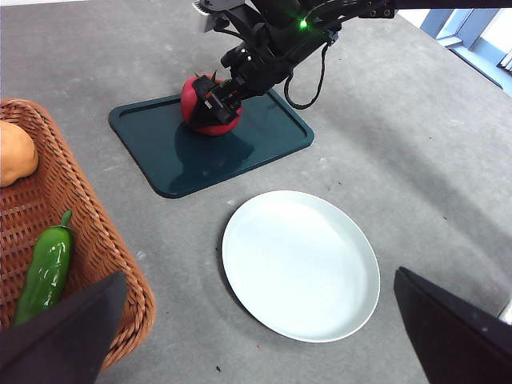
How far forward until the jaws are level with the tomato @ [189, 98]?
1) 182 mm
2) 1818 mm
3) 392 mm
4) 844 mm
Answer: 3
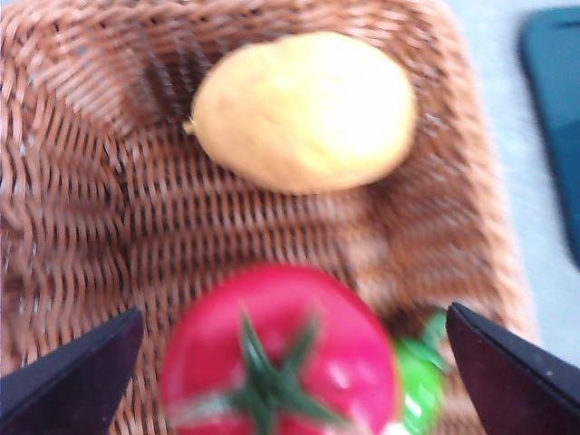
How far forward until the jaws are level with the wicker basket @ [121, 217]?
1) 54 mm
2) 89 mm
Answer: 2
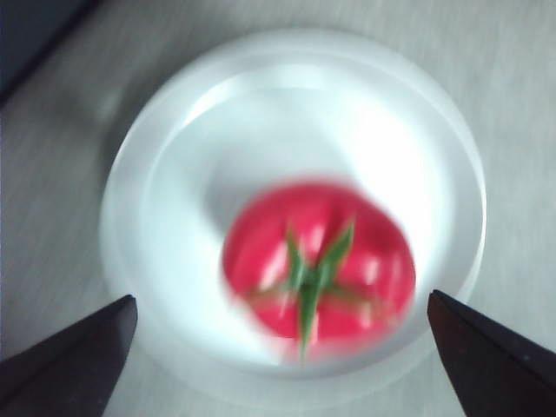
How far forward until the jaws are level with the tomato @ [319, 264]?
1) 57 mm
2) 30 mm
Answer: 2
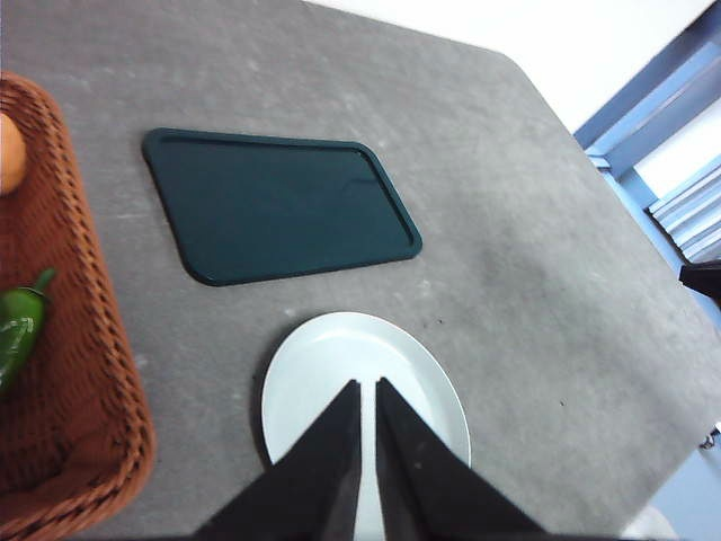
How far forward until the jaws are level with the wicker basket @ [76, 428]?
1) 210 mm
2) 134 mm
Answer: 2
